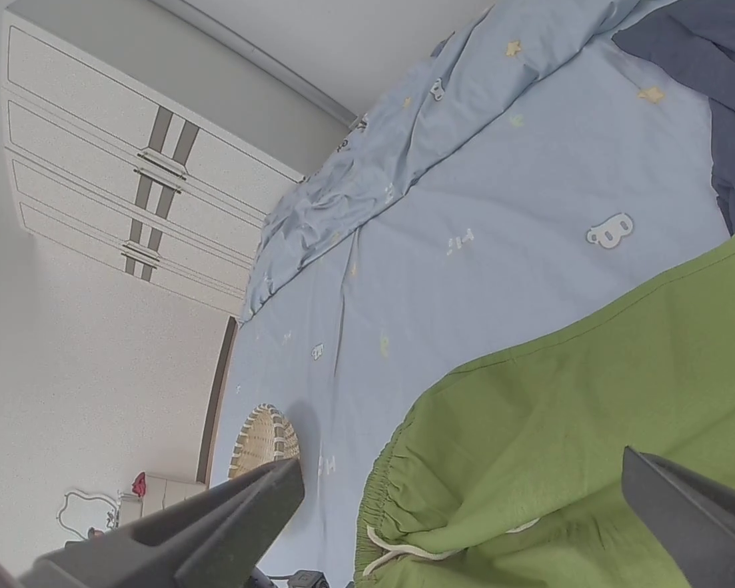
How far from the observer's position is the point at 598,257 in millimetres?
295

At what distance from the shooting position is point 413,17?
1218 millimetres

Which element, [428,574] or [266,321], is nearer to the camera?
[428,574]

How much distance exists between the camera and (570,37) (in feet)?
1.322

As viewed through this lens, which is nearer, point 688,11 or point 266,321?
point 688,11

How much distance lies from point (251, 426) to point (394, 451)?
501 millimetres

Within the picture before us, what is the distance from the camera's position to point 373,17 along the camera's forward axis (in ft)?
4.086

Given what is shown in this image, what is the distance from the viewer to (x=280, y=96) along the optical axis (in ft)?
4.953

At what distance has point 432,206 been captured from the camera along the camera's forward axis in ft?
1.914

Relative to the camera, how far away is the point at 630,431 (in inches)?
6.57

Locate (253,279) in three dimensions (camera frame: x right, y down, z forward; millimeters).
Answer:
(-447, -57, 1363)

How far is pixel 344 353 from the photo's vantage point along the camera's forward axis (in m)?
0.645

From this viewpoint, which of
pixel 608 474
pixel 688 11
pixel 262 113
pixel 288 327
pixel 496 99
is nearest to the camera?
pixel 608 474

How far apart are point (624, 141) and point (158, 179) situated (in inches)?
69.11

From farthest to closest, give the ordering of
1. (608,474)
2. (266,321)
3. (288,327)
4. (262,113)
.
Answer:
(262,113) > (266,321) > (288,327) > (608,474)

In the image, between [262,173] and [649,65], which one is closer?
[649,65]

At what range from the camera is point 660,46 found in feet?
0.893

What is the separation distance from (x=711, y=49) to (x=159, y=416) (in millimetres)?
3490

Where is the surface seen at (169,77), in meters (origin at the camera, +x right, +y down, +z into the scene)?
(-0.810, -0.814, 1.166)

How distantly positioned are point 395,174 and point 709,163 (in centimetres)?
55.9

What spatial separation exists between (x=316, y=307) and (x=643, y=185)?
2.322 ft

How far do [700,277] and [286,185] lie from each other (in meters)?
1.504

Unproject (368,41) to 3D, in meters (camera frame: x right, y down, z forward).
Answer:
(-0.049, -1.116, 1.346)
